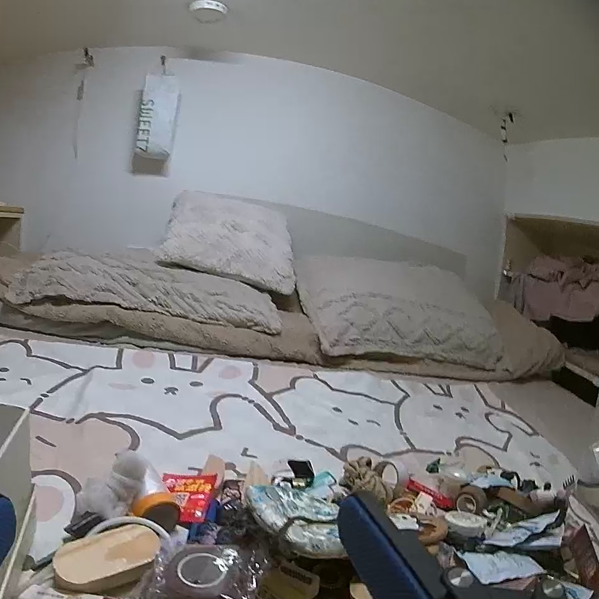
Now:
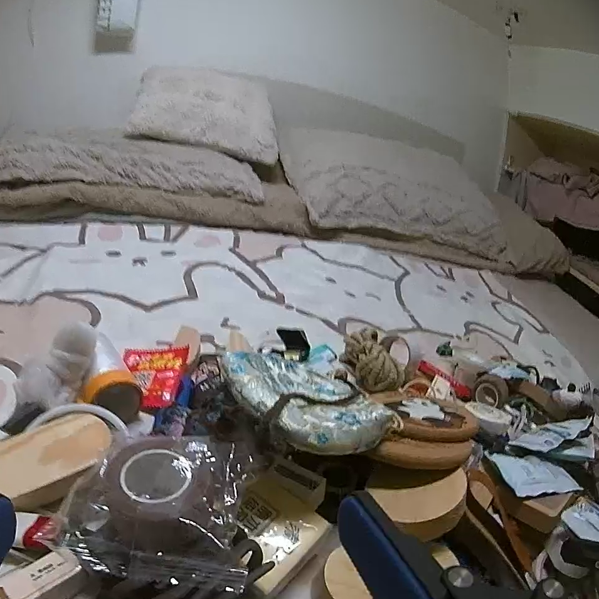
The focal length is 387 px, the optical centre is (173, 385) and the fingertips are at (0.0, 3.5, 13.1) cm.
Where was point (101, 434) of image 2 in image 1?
[152, 541]
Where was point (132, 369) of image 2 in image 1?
[170, 490]
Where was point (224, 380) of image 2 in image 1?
[246, 506]
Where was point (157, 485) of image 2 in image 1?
[204, 575]
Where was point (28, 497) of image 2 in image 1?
[96, 583]
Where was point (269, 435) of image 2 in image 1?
[278, 545]
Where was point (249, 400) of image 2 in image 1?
[266, 521]
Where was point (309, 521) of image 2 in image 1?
out of view
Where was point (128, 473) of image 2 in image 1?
[183, 568]
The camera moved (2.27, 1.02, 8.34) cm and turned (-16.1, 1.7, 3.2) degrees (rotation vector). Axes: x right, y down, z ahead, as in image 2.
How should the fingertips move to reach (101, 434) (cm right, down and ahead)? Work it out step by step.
Match in image 1: (152, 541)
Lens distortion: small
With the camera's turn undone = (152, 541) rotated by (16.1, -1.7, -3.2) degrees = (147, 426)
Shift in x = 147 - 101 = 46 px
Pixels from centre = 147 - 173 = -26 px
Depth = (focal length * move right - pixels from centre * move ahead) / shift = (387 * 2.27 - (-26) * 8.34) / 46 = (878.49 - (-216.84)) / 46 = 1095.33 / 46 = 23.8 cm
Right of the camera = (x - centre x) * depth / focal length = (101 - 173) * 23.8 / 387 = -4.4 cm
Down from the camera = (y - centre y) * depth / focal length = (434 - 385) * 23.8 / 387 = 3.0 cm
Offset = (right, down, depth) - fingertips = (-4.4, 3.0, 23.8) - (0.0, 3.5, 13.1) = (-4.4, -0.5, 10.7) cm
If I closed now, would that point be between the fingertips? no
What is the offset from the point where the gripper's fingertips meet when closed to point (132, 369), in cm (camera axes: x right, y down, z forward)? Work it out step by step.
Match in image 1: (170, 490)
Lens distortion: small
With the camera's turn undone = (170, 490) rotated by (16.1, -1.7, -3.2) degrees = (161, 379)
Shift in x = 161 - 132 = 29 px
Pixels from centre = 161 - 173 = -12 px
Depth = (focal length * move right - pixels from centre * move ahead) / shift = (387 * 2.27 - (-12) * 8.34) / 29 = (878.49 - (-100.08)) / 29 = 978.57 / 29 = 33.7 cm
Right of the camera = (x - centre x) * depth / focal length = (132 - 173) * 33.7 / 387 = -3.6 cm
Down from the camera = (y - centre y) * depth / focal length = (369 - 385) * 33.7 / 387 = -1.4 cm
Offset = (right, down, depth) - fingertips = (-3.6, -1.4, 33.7) - (0.0, 3.5, 13.1) = (-3.6, -4.9, 20.6) cm
If I closed now, would that point be between the fingertips? no
